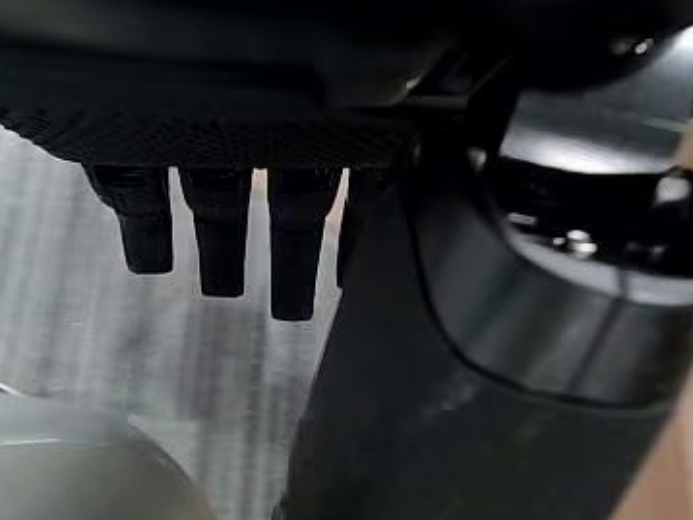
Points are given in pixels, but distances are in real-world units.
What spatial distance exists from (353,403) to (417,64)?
0.04 meters

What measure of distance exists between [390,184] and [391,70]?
0.047 ft

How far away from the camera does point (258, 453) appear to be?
0.61 metres

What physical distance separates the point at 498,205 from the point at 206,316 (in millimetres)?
615

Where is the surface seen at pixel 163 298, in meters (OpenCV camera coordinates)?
(-0.203, 0.043, 0.634)

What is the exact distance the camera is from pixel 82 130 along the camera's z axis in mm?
74

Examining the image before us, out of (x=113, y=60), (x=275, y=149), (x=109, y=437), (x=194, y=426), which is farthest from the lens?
(x=194, y=426)

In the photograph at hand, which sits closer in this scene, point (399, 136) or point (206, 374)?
point (399, 136)

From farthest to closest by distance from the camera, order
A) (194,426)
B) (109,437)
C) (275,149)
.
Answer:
1. (194,426)
2. (109,437)
3. (275,149)

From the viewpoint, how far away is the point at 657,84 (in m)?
0.06

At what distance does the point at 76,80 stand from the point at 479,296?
0.140ft

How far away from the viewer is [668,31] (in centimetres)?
5.6

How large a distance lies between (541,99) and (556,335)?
2.1cm

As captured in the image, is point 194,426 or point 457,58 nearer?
point 457,58

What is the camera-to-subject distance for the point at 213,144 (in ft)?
0.27

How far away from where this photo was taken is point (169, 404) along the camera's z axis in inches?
23.62

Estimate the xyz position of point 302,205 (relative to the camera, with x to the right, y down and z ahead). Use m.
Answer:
(-0.010, -0.012, 0.130)

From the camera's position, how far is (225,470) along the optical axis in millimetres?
598

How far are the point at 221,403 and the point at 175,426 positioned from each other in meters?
0.05

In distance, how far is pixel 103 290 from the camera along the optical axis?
24.18 inches

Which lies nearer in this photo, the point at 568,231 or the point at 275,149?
the point at 568,231

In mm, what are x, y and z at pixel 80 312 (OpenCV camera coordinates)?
(-283, 55, 599)

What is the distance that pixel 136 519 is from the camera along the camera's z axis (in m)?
0.10
